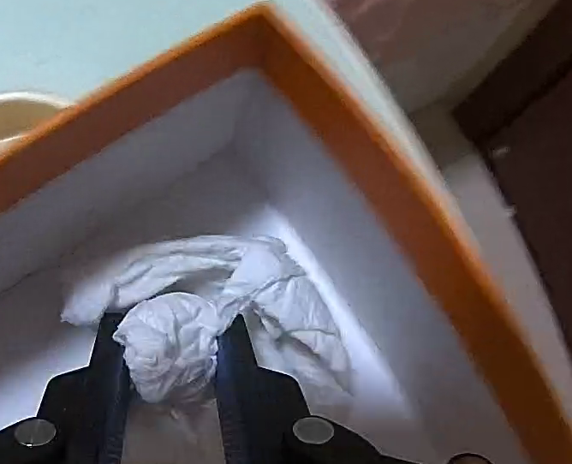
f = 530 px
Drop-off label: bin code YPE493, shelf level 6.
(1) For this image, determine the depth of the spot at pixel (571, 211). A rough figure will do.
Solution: 718 mm
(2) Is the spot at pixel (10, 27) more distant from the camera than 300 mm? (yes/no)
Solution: no
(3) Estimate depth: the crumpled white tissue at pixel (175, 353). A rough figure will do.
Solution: 104 mm
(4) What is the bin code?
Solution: YPE493
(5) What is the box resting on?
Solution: The box is resting on a pale blue-green surface.
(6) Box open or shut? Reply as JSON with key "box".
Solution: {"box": "open"}
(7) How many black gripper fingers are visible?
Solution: Two black gripper fingers are visible.
